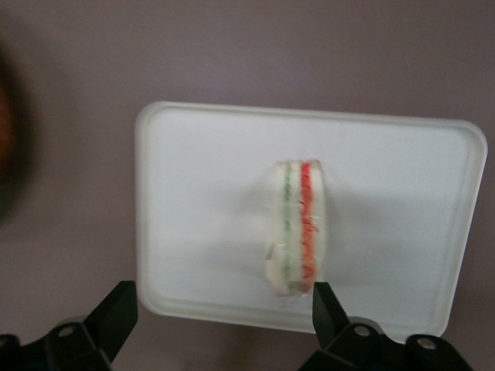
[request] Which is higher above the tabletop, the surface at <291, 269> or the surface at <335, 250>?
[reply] the surface at <291, 269>
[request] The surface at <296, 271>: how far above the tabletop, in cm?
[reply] 6.9cm
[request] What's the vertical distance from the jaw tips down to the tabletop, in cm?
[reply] 19.5cm
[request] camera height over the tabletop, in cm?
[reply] 34.3cm
